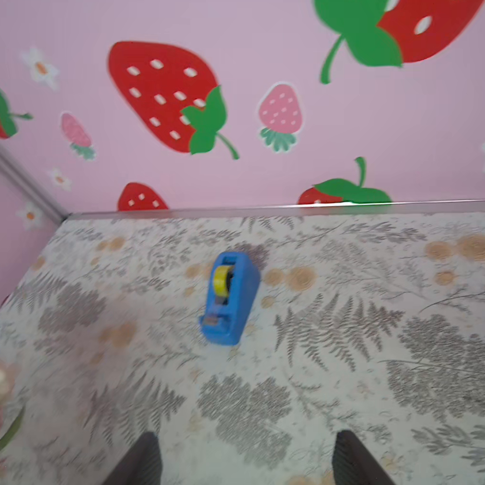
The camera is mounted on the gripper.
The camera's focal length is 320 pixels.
the blue tape dispenser camera distance (cm) = 44.4
object width the blue tape dispenser (cm) = 6.4
